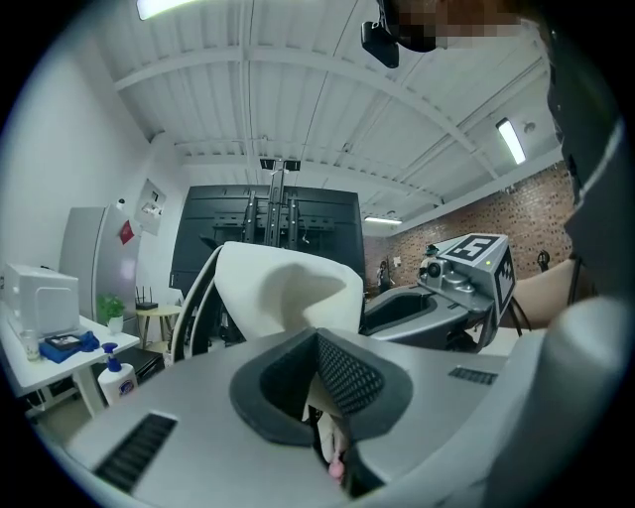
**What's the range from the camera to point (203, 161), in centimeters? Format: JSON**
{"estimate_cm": 189.6}

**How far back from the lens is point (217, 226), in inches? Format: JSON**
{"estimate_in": 28.9}

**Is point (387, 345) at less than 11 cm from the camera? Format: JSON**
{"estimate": true}

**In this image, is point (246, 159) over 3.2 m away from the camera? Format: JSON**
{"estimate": false}

